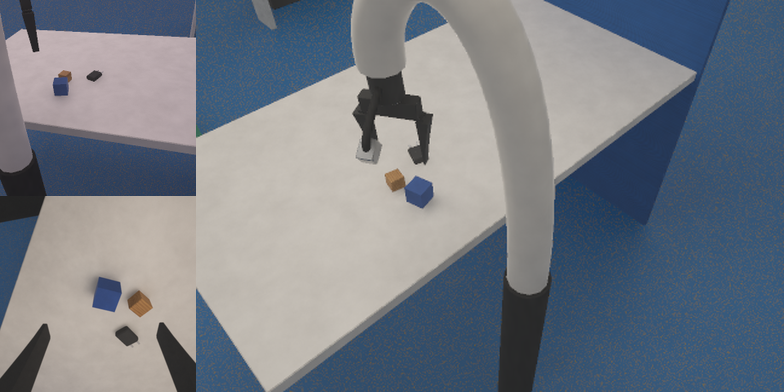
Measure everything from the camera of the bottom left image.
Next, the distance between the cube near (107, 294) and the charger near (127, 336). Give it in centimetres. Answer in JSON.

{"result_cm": 13.8}

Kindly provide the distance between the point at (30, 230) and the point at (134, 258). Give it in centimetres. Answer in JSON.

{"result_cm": 85.0}

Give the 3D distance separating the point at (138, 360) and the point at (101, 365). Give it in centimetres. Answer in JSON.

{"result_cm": 10.5}

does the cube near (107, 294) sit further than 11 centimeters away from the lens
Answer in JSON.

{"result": true}

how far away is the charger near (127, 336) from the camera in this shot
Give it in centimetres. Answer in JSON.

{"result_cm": 34.5}

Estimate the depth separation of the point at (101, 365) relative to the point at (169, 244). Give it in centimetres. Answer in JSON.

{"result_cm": 18.2}

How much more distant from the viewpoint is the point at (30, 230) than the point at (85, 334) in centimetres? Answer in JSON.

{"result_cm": 53.5}

